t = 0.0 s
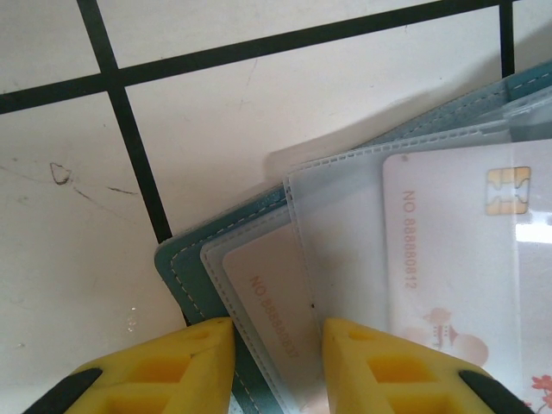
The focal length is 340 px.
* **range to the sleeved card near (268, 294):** 0.09 m
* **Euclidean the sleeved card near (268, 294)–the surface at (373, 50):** 0.07 m
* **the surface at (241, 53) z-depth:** 0.08 m
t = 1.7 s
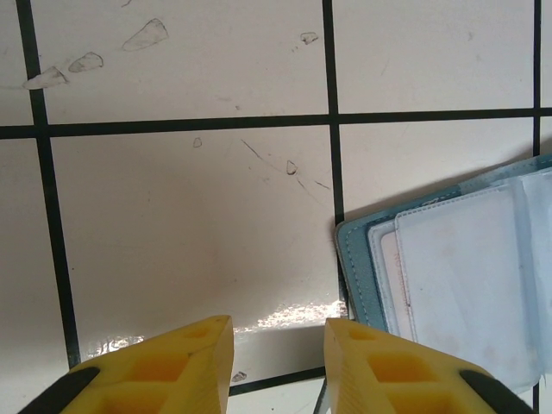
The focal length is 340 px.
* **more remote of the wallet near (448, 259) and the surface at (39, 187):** the wallet near (448, 259)
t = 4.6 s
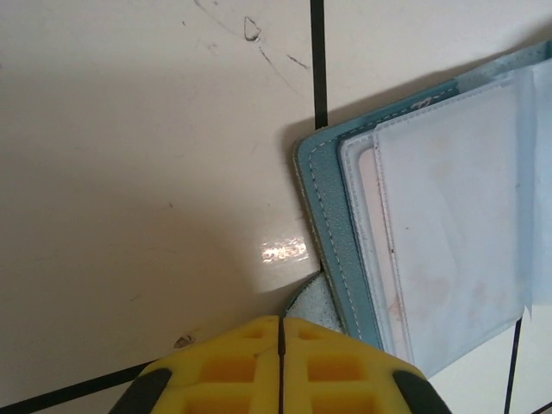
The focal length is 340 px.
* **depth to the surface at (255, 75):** 0.08 m
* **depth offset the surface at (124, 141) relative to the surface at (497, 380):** -0.08 m
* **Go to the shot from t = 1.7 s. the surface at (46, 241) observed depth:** 0.11 m
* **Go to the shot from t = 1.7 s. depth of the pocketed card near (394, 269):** 0.14 m
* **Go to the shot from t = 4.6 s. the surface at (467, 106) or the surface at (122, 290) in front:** the surface at (122, 290)
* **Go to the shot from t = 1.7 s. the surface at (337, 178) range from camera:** 0.13 m
